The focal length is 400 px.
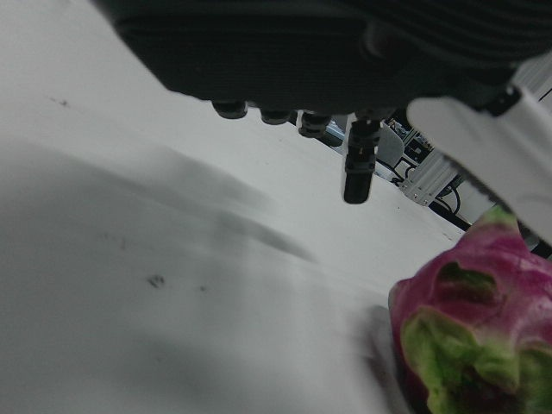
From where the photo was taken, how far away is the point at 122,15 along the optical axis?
80 millimetres

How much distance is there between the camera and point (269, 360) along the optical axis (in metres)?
0.178

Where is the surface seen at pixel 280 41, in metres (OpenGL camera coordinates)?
(0.001, 0.034, -0.082)

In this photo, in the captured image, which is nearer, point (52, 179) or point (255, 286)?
point (52, 179)

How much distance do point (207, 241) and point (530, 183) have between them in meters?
0.168

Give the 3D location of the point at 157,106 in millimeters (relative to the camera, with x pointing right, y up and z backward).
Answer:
(-105, 86, -349)

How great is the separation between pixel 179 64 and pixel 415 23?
0.049 meters

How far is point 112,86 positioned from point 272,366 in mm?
261

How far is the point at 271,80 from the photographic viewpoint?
0.291ft

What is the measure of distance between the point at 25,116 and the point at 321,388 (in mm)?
211

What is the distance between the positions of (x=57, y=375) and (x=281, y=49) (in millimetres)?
116

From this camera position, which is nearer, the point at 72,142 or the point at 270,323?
the point at 270,323

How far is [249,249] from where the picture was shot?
0.245 m

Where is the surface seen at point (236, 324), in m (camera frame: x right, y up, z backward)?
(-0.019, -0.055, -0.184)

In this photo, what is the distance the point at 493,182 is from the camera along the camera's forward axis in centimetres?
9.4

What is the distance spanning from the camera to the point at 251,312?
196 millimetres

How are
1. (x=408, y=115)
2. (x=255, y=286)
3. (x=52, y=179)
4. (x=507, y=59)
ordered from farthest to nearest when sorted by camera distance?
(x=255, y=286) → (x=52, y=179) → (x=408, y=115) → (x=507, y=59)

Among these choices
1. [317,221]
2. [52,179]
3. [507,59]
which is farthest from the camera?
[317,221]

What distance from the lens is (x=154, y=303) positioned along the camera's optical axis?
16.6 centimetres

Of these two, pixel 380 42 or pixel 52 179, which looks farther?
pixel 52 179

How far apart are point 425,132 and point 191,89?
56 mm

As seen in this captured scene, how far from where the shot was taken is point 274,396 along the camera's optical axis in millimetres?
164

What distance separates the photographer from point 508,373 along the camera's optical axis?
0.162 metres
